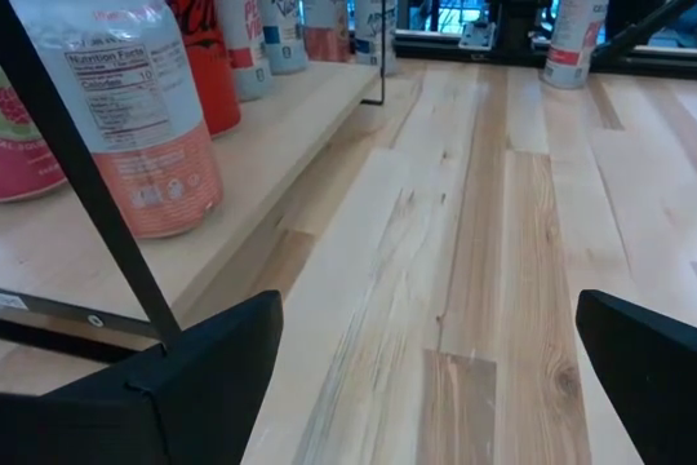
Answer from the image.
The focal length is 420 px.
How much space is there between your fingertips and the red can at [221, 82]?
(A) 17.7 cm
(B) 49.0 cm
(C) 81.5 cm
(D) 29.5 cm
(D)

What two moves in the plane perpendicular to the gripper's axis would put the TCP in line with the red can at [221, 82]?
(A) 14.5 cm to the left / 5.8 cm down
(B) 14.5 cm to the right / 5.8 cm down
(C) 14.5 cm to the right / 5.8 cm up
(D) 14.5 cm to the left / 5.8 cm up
(D)

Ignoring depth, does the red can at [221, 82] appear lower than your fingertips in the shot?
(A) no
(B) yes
(A)

